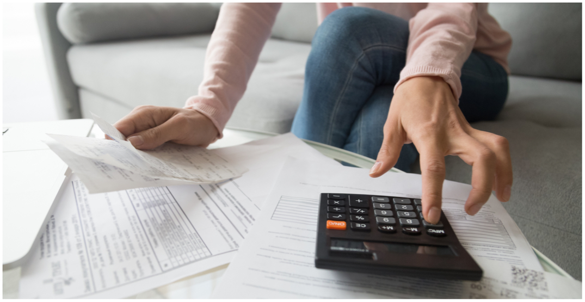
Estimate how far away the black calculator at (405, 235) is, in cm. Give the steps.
Opposite edges: (315, 256), (481, 269)
Real size ≈ 12.7 cm
Size in pixels = √((481 - 315)² + (269 - 256)²) = 167 px
Focal length ≈ 320 px
Distance from the camera = focal length · real size / size in pixels = 320 · 12.7 / 167 = 24.3 cm
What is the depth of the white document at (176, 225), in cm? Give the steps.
Opposite edges: (51, 217), (335, 161)
Real size ≈ 23.7 cm
Size in pixels = √((335 - 51)² + (217 - 161)²) = 289 px
Distance from the camera = focal length · real size / size in pixels = 320 · 23.7 / 289 = 26.2 cm
